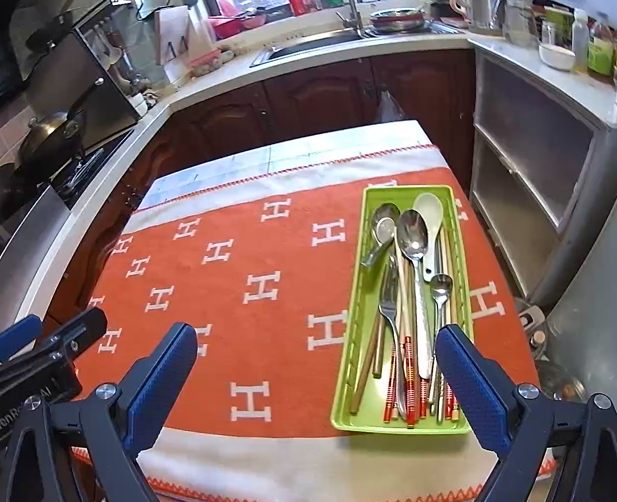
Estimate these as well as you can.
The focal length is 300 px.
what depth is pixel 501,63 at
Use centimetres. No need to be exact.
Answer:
61 cm
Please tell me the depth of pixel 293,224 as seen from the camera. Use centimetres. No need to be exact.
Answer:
46 cm
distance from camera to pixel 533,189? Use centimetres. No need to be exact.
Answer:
65 cm
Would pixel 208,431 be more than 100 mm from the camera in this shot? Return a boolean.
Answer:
True
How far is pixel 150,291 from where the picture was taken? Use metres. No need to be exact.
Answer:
0.45 m
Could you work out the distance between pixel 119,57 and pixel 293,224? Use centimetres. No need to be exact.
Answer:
112 cm
